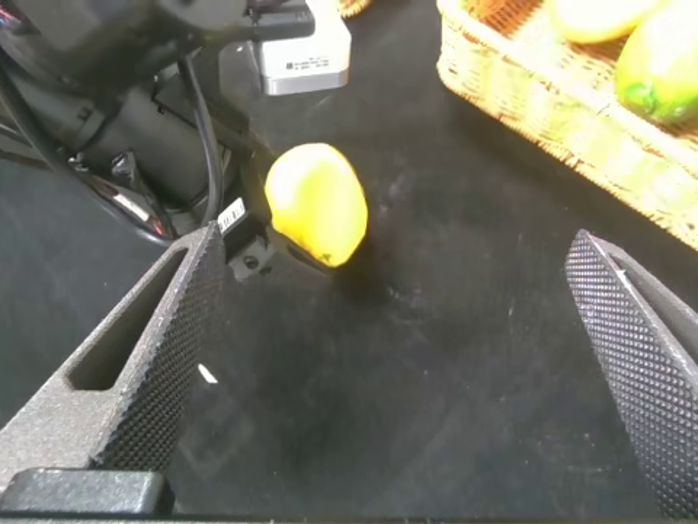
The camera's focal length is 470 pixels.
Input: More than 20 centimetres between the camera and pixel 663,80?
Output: yes
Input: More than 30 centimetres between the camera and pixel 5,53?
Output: no
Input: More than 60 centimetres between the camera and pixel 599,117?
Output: no
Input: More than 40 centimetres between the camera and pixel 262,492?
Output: no
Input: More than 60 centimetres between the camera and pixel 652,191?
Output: no
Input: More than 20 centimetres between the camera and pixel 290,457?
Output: yes
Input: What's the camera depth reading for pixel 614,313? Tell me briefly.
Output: The depth is 10.9 centimetres.
